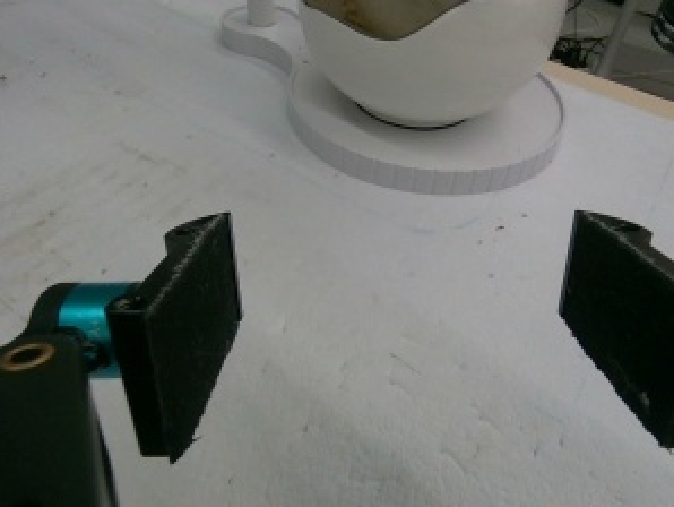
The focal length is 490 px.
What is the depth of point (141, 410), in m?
0.078
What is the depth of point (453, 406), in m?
0.174
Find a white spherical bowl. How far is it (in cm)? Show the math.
Position in the image: (426, 80)
Edges: (316, 65), (544, 62)
Span in the image = sqrt((544 - 316)^2 + (65 - 62)^2) = 228 px
True span ≈ 11.2 cm
Distance = focal length * true span / span in the image = 490 * 11.2 / 228 = 24.1 cm
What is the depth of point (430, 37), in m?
0.205
